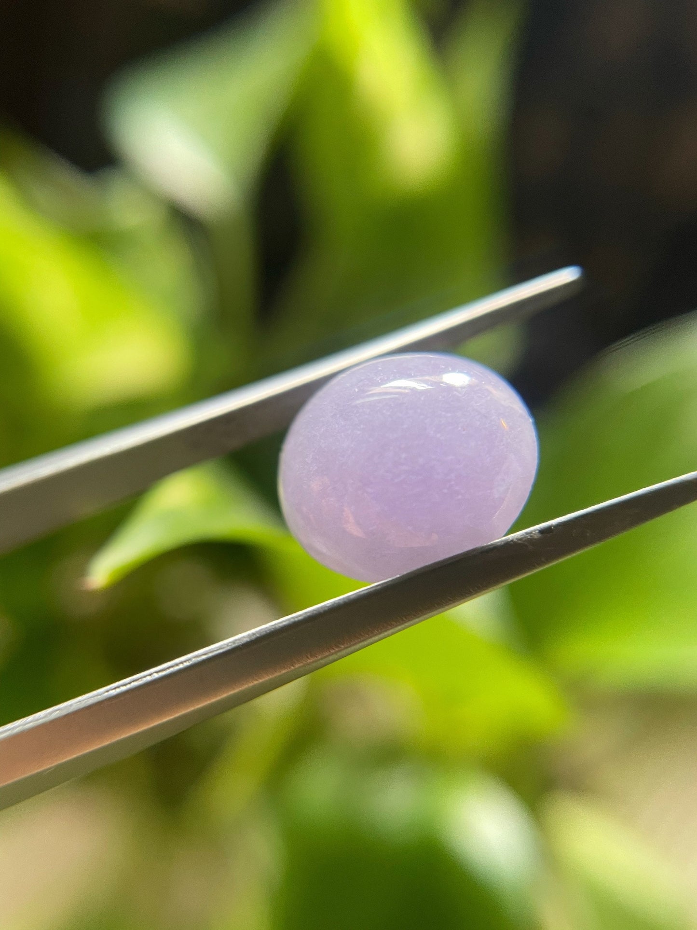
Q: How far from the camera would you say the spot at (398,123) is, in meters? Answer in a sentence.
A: The camera depth at the spot at (398,123) is 0.162 metres.
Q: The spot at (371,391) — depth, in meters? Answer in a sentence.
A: From where the picture was taken, the spot at (371,391) is about 0.107 metres away.
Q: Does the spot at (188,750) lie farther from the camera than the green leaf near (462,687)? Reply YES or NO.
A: YES
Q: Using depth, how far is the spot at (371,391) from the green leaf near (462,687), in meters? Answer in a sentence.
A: Measured point to point, the spot at (371,391) and the green leaf near (462,687) are 0.051 metres apart.
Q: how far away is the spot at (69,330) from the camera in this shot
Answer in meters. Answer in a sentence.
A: The picture puts the spot at (69,330) at a depth of 0.157 metres.
